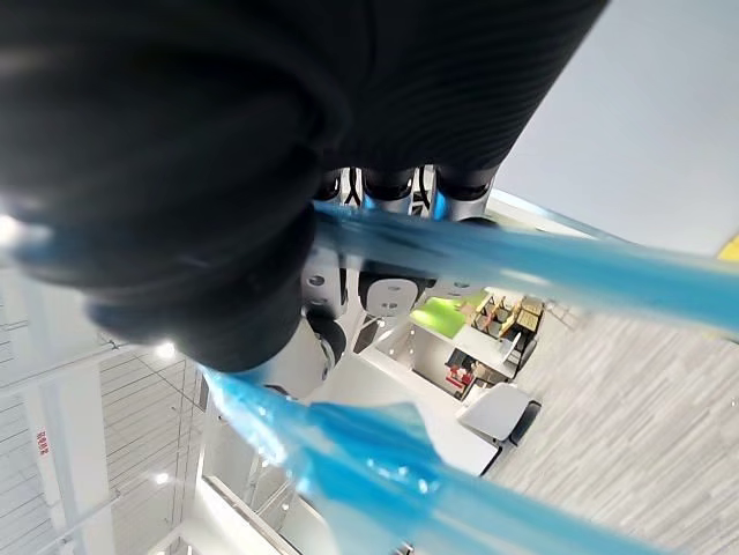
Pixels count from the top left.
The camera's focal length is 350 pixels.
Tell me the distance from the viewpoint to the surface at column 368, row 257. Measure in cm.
~9.7cm

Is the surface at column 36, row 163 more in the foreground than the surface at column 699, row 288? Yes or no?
yes

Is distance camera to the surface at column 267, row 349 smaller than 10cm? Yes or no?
yes

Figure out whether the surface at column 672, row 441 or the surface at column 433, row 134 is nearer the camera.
the surface at column 433, row 134

